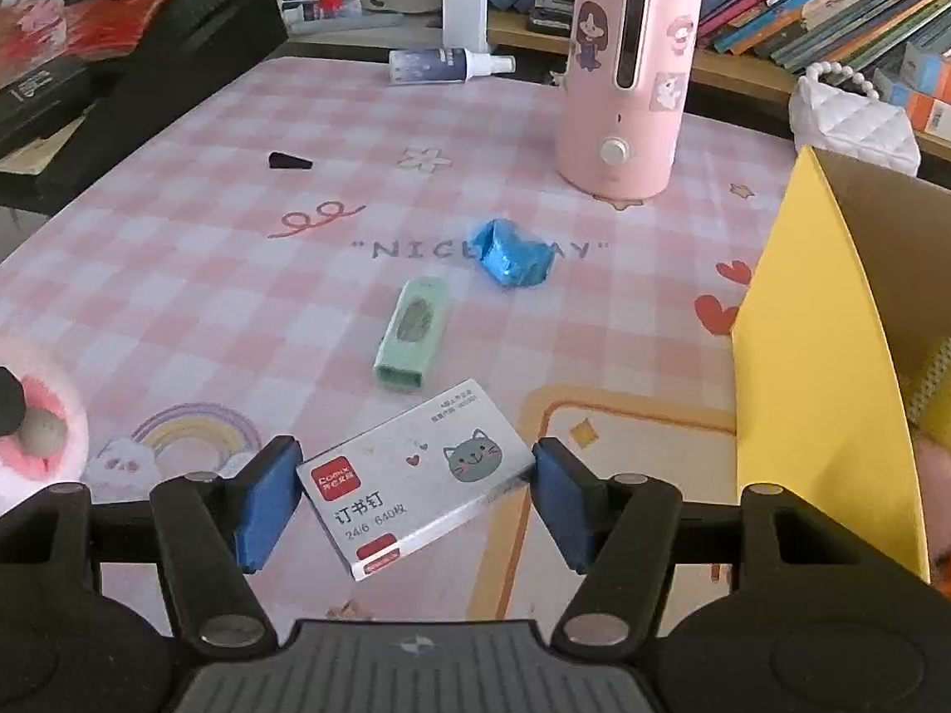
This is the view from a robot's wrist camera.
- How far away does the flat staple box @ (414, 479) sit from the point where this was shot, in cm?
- The depth is 13.6 cm.
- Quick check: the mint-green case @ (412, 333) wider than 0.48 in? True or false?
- True
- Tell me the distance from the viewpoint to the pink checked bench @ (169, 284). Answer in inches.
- About 14.1 in from the camera.
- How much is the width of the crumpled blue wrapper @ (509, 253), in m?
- About 0.033 m.
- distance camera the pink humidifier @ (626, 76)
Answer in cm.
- 35.4 cm, roughly.
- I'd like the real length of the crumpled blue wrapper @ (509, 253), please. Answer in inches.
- Estimated 2.0 in.
